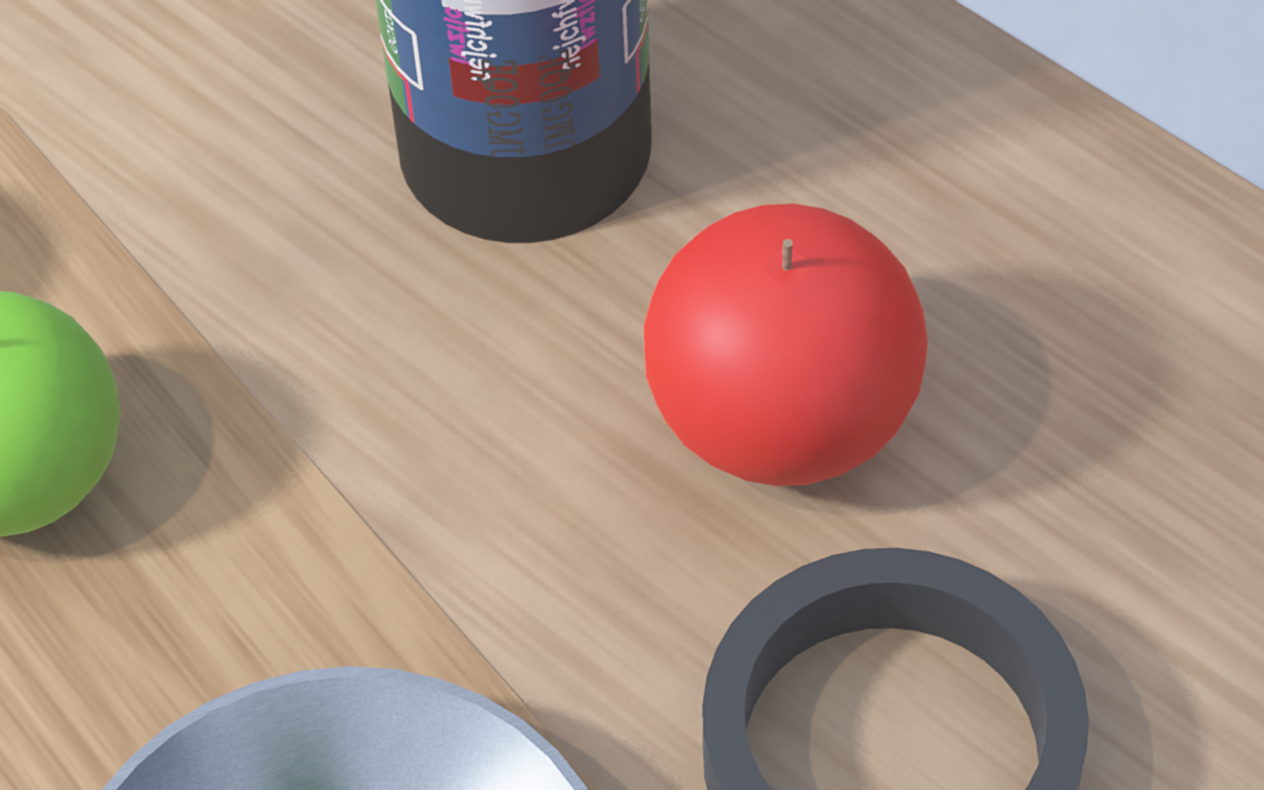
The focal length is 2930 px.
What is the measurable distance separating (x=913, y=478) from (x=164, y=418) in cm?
21.0

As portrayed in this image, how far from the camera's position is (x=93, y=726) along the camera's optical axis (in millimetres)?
768

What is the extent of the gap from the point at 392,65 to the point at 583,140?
0.06 metres

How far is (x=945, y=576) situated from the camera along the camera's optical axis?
75.9cm

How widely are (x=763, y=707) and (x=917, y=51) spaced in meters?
0.23

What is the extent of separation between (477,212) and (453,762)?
0.18m

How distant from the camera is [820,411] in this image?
2.480ft

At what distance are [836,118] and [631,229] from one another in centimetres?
7.4

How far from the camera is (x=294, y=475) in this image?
2.658ft

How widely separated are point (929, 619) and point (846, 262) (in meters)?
0.10

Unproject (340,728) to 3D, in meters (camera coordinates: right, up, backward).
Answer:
(-0.074, -0.085, -0.748)

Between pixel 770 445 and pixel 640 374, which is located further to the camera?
pixel 640 374

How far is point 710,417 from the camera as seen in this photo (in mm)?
763

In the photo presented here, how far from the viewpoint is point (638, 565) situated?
792 millimetres

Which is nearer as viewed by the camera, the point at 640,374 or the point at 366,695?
the point at 366,695

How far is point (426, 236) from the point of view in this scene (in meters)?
0.86

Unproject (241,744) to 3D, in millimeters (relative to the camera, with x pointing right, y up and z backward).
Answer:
(-99, -89, -744)

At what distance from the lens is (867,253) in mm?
769

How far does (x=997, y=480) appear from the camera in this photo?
80.4cm

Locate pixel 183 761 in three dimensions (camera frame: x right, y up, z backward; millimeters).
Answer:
(-113, -93, -739)
